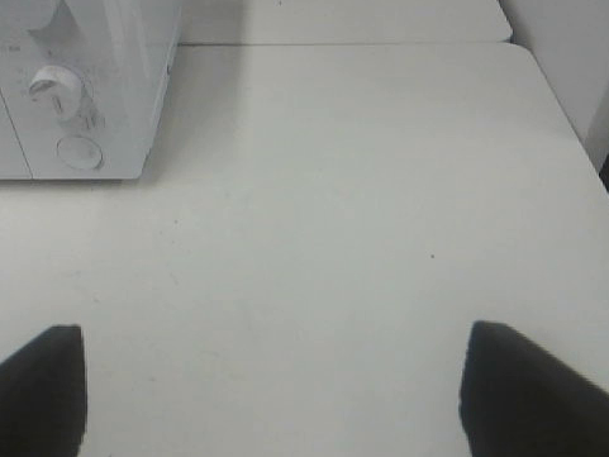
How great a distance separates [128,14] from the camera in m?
0.480

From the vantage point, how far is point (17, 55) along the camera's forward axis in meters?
0.443

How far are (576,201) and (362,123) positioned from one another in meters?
0.203

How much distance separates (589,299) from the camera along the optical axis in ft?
1.571

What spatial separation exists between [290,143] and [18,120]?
23.9 centimetres

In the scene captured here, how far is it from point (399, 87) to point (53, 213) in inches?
14.41

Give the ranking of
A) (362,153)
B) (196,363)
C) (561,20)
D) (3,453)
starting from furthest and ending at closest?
(561,20) > (362,153) > (196,363) > (3,453)

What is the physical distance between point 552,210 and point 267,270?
0.807 feet

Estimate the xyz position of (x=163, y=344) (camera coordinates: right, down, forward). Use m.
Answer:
(-0.098, 0.081, 0.440)

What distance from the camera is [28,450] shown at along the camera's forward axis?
93 millimetres

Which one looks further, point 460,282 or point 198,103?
point 198,103

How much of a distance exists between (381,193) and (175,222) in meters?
0.179

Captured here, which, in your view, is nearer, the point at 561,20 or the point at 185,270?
the point at 185,270

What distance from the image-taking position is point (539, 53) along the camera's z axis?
0.699 m

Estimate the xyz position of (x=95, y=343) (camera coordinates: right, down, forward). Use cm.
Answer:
(-14.6, 8.0, 43.9)

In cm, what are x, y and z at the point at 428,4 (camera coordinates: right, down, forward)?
(15.3, -27.7, 78.3)

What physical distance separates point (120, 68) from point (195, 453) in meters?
0.273

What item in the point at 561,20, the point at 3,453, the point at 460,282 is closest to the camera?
the point at 3,453

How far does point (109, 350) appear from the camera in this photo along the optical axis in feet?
1.433

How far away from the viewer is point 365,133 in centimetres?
61.0

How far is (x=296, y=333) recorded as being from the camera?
1.471 feet

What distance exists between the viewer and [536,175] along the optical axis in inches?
22.58

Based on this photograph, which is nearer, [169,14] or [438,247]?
[438,247]
